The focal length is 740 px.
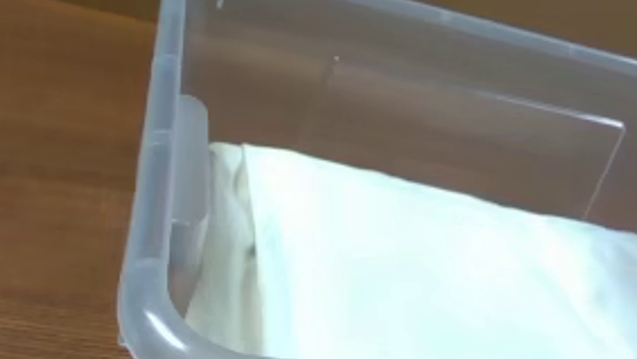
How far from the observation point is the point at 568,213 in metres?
0.487

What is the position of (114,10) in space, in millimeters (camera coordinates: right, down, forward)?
(-167, -138, 582)

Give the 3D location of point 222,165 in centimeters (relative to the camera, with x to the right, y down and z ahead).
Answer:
(-4.3, -0.6, 32.3)

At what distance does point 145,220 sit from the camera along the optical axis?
0.573ft

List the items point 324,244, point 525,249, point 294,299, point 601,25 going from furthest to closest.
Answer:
point 601,25 → point 525,249 → point 324,244 → point 294,299

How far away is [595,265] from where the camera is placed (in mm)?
363

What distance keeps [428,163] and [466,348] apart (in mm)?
179

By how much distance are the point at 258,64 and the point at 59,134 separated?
0.131 meters

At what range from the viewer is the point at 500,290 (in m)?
0.318

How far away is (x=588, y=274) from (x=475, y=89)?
124 millimetres

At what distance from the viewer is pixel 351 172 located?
353 mm

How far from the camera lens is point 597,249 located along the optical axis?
14.82 inches

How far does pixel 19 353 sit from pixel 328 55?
0.212 m

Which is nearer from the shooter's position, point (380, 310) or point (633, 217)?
point (380, 310)

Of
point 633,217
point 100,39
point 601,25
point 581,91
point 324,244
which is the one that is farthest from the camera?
point 601,25

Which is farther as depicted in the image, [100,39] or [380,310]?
[100,39]

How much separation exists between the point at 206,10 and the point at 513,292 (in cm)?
20.0

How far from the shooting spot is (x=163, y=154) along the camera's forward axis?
0.198 m

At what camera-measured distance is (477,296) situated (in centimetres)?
31.0

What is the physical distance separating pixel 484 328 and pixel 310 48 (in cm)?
17.5

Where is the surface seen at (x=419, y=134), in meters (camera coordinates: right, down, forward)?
(0.058, -0.027, 0.435)

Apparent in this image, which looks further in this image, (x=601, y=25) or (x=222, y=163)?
(x=601, y=25)

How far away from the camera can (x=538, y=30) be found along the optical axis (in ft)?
2.119
